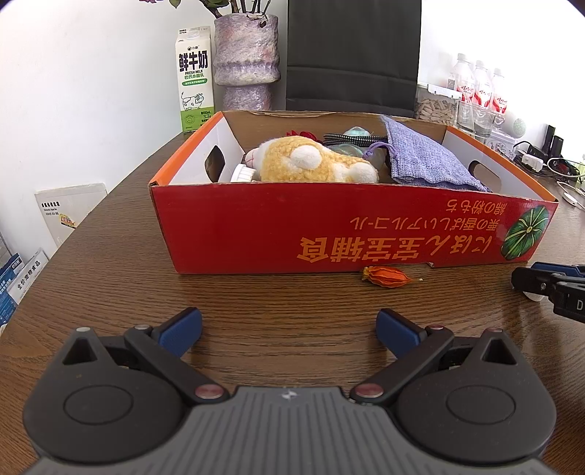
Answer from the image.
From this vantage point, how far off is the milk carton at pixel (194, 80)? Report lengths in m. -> Approx. 0.462 m.
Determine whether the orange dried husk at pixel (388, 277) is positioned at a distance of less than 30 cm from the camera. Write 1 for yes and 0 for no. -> 1
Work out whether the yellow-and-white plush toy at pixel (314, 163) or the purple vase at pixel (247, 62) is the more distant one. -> The purple vase.
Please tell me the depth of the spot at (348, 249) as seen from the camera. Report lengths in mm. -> Approx. 176 mm.
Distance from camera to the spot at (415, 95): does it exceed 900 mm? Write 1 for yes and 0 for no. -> 0
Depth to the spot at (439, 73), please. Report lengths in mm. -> Approx. 499 mm.
